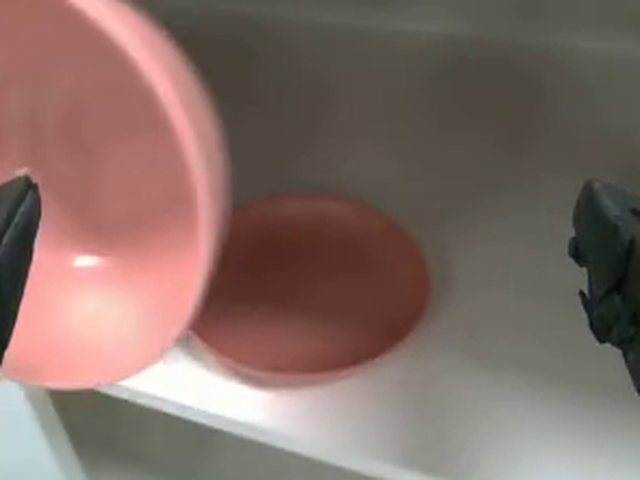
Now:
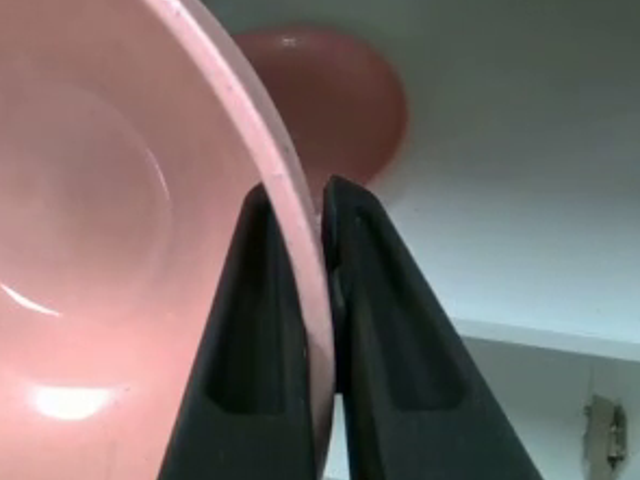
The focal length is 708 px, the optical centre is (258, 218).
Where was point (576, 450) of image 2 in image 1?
out of view
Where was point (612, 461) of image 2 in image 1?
out of view
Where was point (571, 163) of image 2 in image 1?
[570, 358]
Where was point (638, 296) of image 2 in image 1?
out of view
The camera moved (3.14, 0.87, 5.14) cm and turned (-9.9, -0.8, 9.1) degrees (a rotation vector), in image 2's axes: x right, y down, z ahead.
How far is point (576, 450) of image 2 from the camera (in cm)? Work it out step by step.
Same point in image 1: out of view, so can't triangulate
Depth by eye ≈ 52.3 cm
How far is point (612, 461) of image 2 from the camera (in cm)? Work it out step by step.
Same point in image 1: out of view, so can't triangulate
Depth by eye ≈ 43.5 cm
